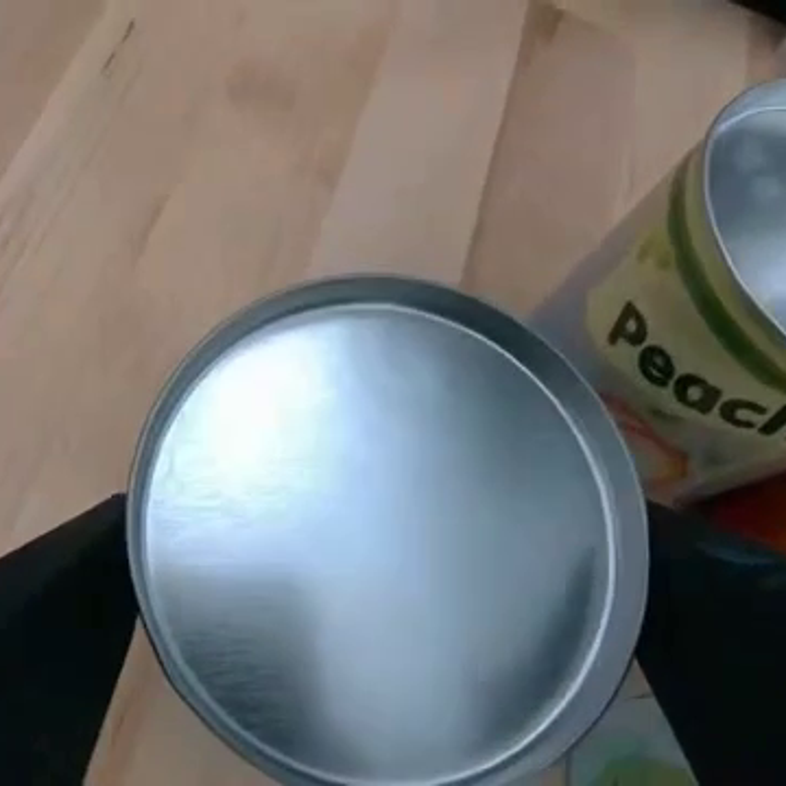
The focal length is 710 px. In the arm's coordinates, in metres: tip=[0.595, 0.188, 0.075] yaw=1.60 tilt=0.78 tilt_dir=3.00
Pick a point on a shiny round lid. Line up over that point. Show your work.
Shiny round lid: at (387, 514)
Going straight down, the gripper lands at: (384, 518)
Gap right in the picture ≈ -0.004 m
Gap up in the picture ≈ -0.004 m
Picture right, in the arm's axes = (cos(yaw), sin(yaw)) = (cos(1.60), sin(1.60)) = (-0.029, 1.000)
Picture up, in the arm's axes = (-sin(yaw), cos(yaw)) = (-1.000, -0.029)
Move = gap right × picture right + gap up × picture up = -0.004 × (-0.029, 1.000) + (-0.004) × (-1.000, -0.029) = (0.004, -0.004) m
Target = tip + move = (0.595, 0.188) + (0.004, -0.004) = (0.599, 0.184) m
Length of the move = √(0.004² + (-0.004)²) = 0.006 m
Lined up to begin with (within 0.02 m)? 0.006 < 0.02, so yes
